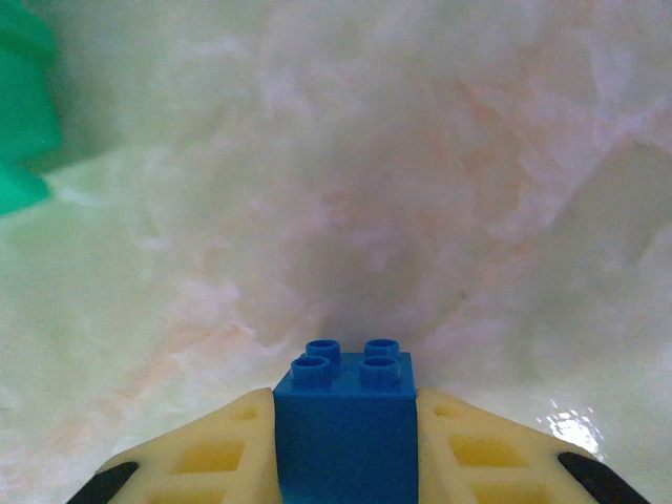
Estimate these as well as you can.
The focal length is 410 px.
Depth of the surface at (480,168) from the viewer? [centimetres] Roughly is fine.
Somewhere near 12 cm.
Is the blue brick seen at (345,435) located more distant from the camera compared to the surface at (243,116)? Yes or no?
No.
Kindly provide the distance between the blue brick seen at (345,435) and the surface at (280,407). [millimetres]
Close to 14 mm.
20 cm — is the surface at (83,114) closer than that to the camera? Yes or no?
Yes.
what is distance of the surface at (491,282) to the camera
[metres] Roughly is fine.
About 0.12 m from the camera.
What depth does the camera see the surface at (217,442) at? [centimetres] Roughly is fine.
Close to 7 cm.
